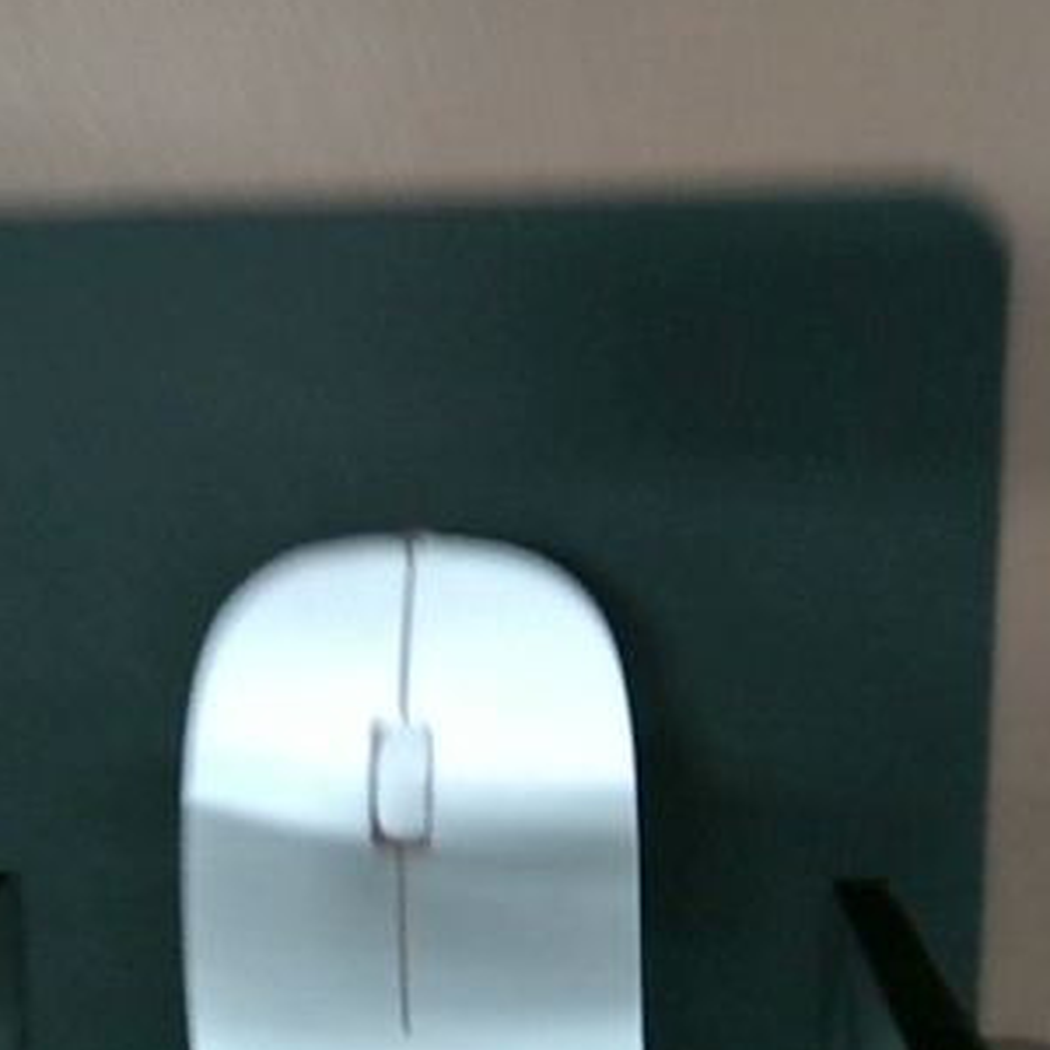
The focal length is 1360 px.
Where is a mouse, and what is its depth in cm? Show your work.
Pixel: (407, 775)
Endpoints: (182, 906), (637, 896)
Size in pixels = √((637 - 182)² + (906 - 896)²) = 455 px
Physical size ≈ 5.5 cm
Depth = focal length × physical size / size in pixels = 1360 × 5.5 / 455 = 16.4 cm
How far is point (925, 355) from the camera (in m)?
0.171
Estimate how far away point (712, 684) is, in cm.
18.1
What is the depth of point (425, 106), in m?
0.173
